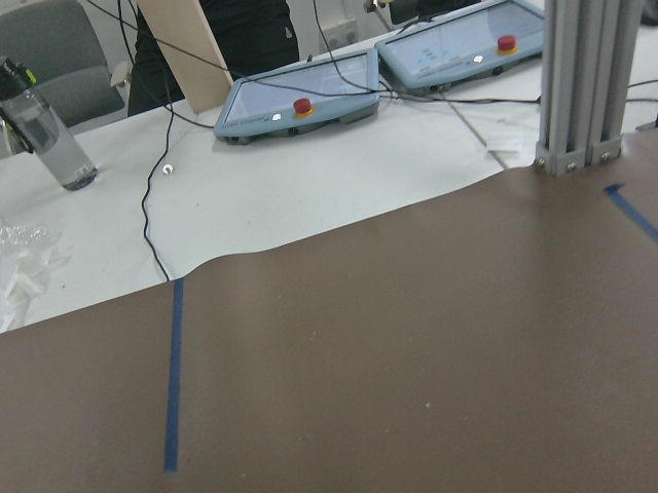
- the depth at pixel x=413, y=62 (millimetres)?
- 848 mm
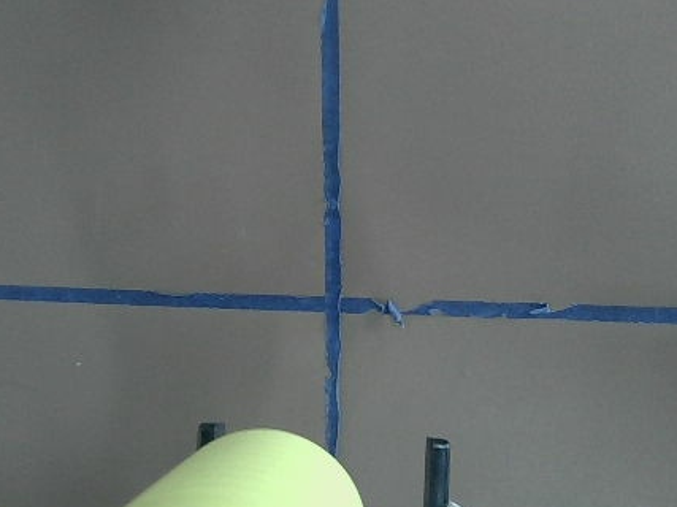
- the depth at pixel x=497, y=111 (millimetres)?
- 437 mm
